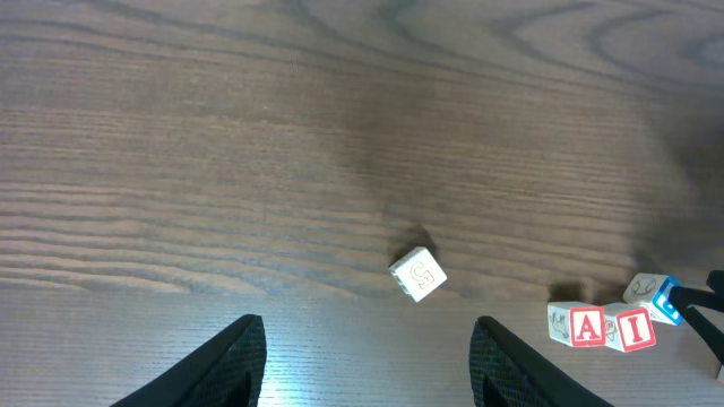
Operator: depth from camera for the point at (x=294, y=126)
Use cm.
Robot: 31.3 cm.
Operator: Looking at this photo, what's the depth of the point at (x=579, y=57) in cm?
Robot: 35.1 cm.
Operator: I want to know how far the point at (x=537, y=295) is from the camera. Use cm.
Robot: 31.8 cm.
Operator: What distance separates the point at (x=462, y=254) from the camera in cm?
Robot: 31.6 cm.
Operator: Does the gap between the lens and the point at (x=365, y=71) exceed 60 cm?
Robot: No.
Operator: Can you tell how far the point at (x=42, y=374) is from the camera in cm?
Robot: 27.0 cm.
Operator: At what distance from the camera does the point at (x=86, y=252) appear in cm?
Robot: 28.4 cm.
